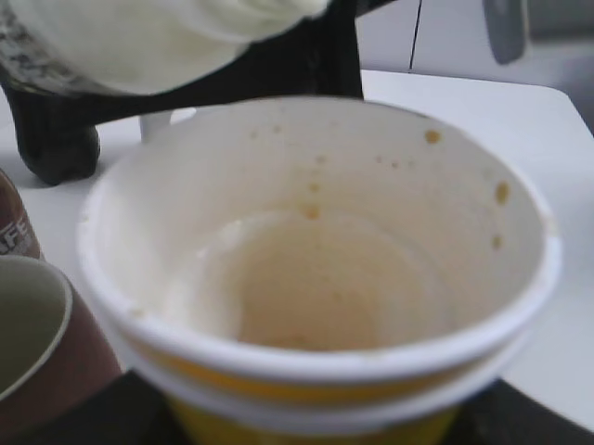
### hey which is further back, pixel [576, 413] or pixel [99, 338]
Pixel [576, 413]

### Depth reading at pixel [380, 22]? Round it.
Approximately 65 centimeters

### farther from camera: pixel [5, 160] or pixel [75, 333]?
Pixel [5, 160]

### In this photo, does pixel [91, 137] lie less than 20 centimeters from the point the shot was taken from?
Nope

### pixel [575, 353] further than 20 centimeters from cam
Yep

